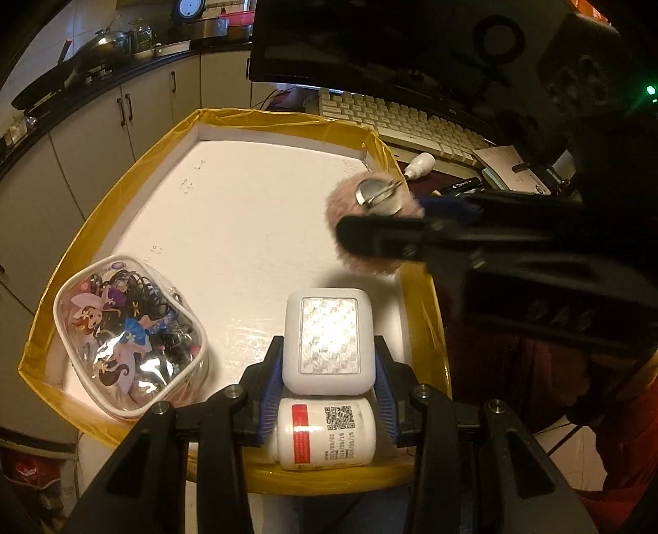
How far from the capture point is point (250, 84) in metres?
1.146

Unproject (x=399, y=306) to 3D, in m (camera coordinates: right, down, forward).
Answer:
(0.049, 0.020, 0.168)

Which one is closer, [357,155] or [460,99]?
[357,155]

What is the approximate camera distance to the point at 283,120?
254 millimetres

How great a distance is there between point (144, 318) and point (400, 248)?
12.2 centimetres

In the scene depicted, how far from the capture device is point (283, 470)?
79 millimetres

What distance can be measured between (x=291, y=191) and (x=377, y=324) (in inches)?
5.55

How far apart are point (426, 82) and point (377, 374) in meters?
0.457

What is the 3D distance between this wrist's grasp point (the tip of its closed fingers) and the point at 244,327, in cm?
5.0

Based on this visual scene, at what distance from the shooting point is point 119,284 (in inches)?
4.15

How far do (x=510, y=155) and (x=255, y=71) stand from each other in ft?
1.624

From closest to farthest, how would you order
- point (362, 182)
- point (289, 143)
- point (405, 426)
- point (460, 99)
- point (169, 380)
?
1. point (405, 426)
2. point (169, 380)
3. point (362, 182)
4. point (289, 143)
5. point (460, 99)

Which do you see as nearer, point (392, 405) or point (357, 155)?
point (392, 405)

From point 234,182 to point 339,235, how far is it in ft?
0.501

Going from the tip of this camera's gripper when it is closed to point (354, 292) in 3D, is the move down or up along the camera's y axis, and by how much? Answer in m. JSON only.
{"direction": "up", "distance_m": 0.028}

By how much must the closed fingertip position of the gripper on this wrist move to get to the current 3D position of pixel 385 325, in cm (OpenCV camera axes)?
(3.7, -0.3, 2.9)

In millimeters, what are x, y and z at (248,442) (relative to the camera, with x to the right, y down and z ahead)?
(-25, 51, 63)

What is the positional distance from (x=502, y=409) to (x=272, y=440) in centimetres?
8.4

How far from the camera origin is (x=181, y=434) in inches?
2.38

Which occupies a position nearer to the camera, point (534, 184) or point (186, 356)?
point (186, 356)

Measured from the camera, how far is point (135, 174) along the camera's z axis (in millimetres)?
154

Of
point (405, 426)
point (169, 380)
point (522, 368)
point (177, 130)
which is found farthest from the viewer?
point (177, 130)

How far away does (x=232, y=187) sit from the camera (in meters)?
0.210

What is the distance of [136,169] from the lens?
0.154m

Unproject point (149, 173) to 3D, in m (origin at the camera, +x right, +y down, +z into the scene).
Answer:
(-0.165, -0.096, 0.175)

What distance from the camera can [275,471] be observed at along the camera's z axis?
7.8 centimetres

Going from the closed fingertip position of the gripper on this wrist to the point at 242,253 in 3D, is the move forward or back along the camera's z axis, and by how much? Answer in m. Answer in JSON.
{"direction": "forward", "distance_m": 0.040}
